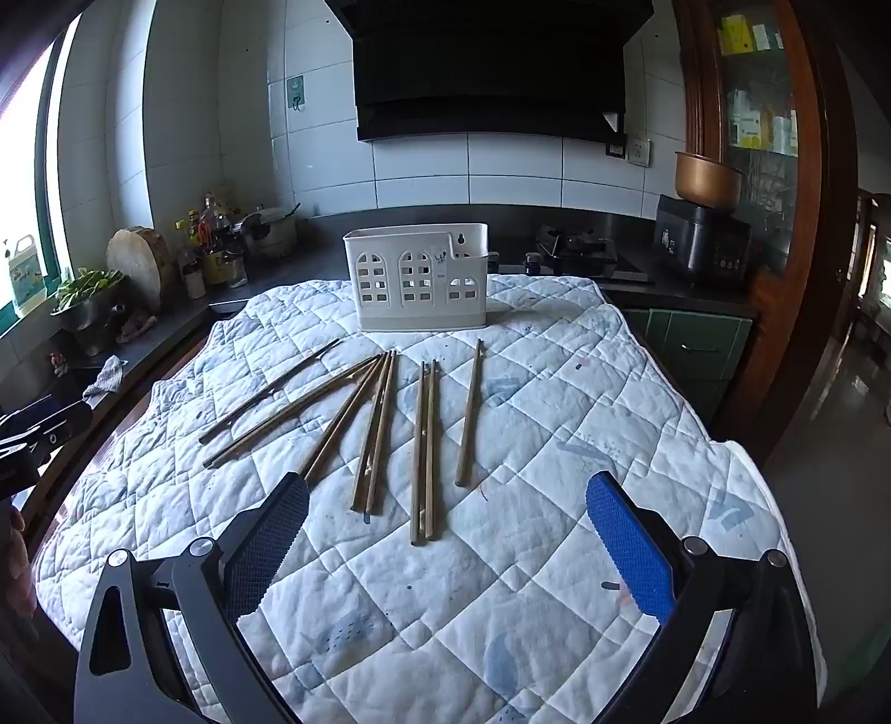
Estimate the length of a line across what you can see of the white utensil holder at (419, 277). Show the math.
Actual size ≈ 19.0 cm
Edge pixels: (351, 280), (486, 276)
Size in the image = sqrt((486 - 351)^2 + (280 - 276)^2) = 135 px
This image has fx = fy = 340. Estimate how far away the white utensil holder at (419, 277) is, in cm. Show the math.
Depth = focal length * actual size / size in the image = 340 * 19.0 / 135 = 47.9 cm
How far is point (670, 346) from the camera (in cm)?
76.3
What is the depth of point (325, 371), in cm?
42.1
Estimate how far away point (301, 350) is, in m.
0.472
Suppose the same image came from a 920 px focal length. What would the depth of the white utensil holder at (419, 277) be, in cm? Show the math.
Depth = focal length * actual size / size in the image = 920 * 19.0 / 135 = 129.5 cm
